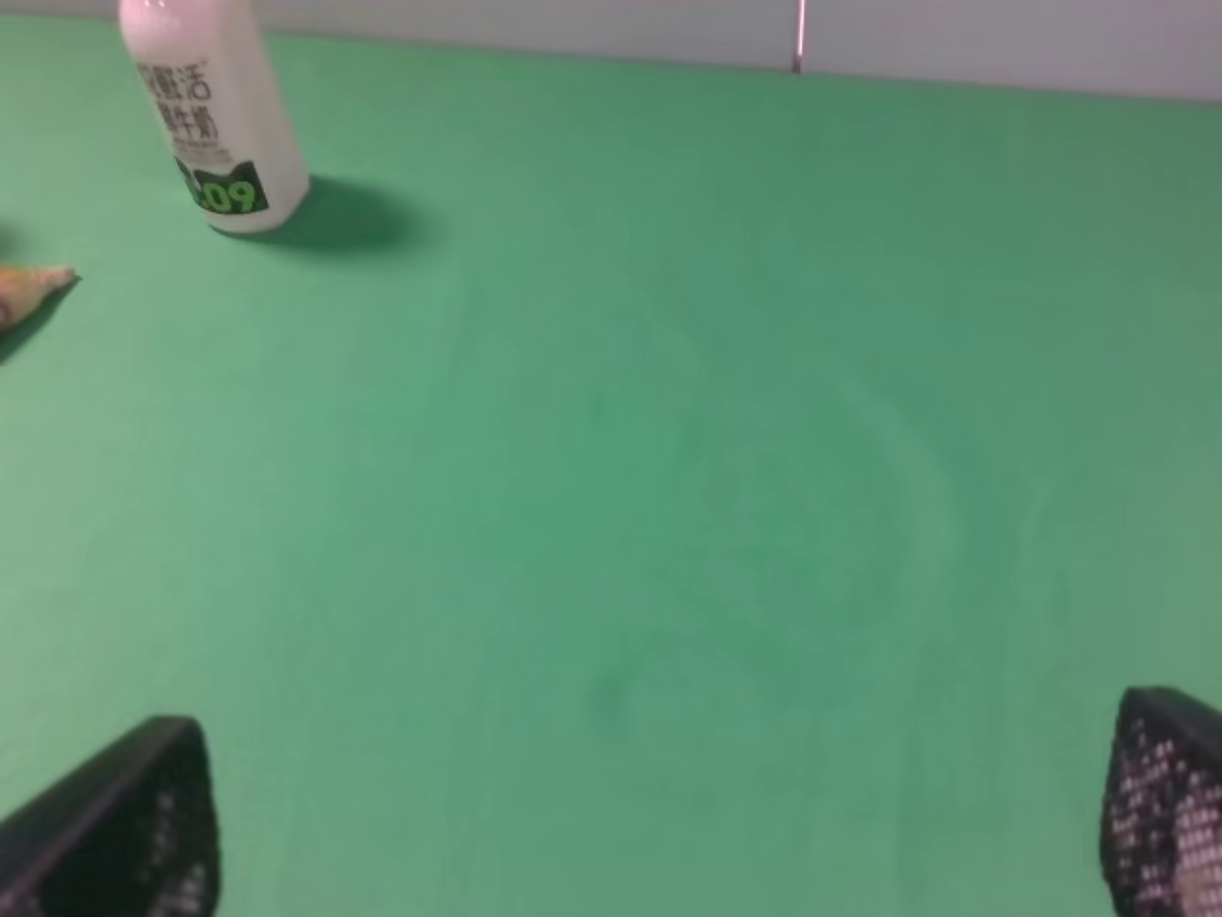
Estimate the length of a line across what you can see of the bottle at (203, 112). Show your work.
Real size ≈ 5.5 cm
Edge pixels: (163, 126), (277, 87)
Size in the image = √((277 - 163)² + (126 - 87)²) = 120 px
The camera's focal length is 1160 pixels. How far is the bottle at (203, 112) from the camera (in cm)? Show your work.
Distance = focal length × real size / size in the image = 1160 × 5.5 / 120 = 53.2 cm
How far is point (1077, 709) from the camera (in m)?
0.394
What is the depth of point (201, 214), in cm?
60.3
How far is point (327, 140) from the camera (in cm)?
64.3
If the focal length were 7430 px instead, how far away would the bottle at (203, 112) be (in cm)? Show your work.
Distance = focal length × real size / size in the image = 7430 × 5.5 / 120 = 340.5 cm
